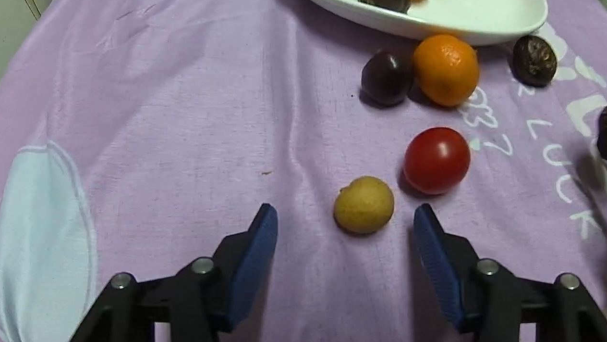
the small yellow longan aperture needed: 2.7 cm
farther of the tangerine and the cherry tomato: the tangerine
